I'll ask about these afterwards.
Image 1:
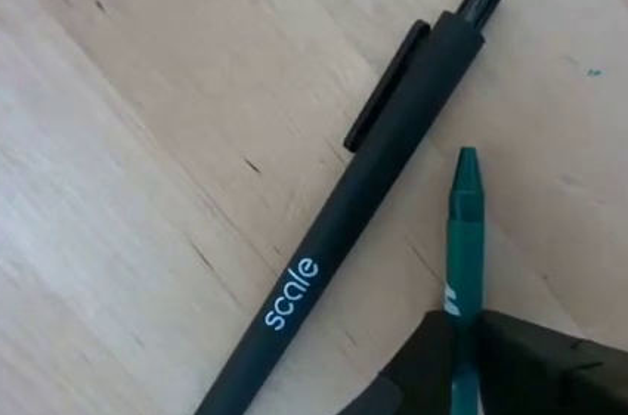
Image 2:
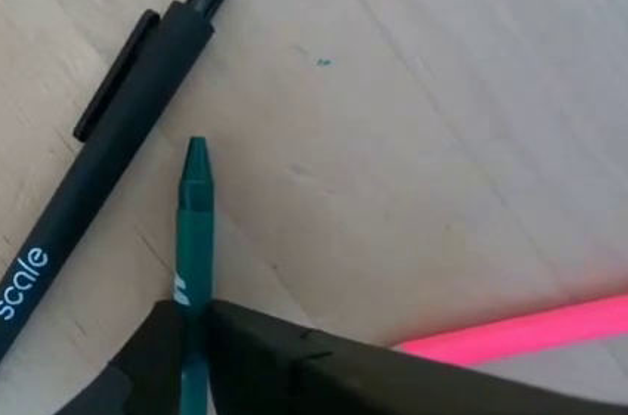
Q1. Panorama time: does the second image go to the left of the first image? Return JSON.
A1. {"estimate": "no"}

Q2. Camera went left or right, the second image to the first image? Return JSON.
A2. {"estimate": "left"}

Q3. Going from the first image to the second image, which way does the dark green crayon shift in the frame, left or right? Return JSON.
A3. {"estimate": "left"}

